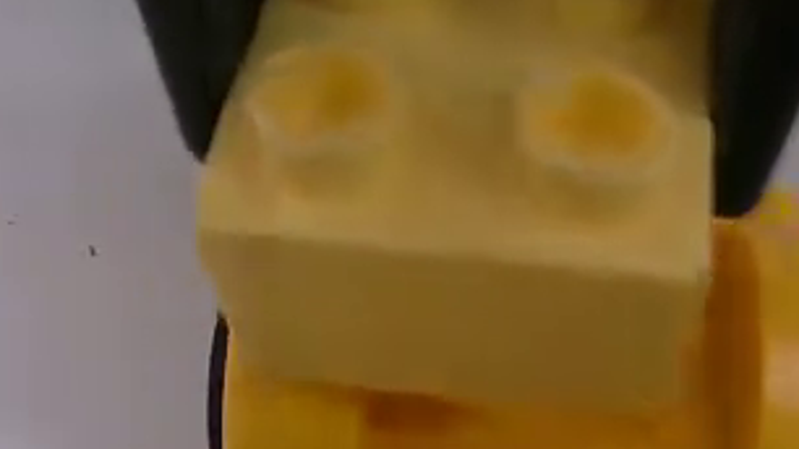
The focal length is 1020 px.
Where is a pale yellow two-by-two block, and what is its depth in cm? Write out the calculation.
Location: (466, 152)
Opposite edges: (221, 122), (710, 167)
Span in pixels = sqrt((710 - 221)^2 + (167 - 122)^2) = 491 px
True span ≈ 3.2 cm
Depth = focal length * true span / span in pixels = 1020 * 3.2 / 491 = 6.6 cm
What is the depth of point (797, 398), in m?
0.083
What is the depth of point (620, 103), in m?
0.067
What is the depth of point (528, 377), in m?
0.074
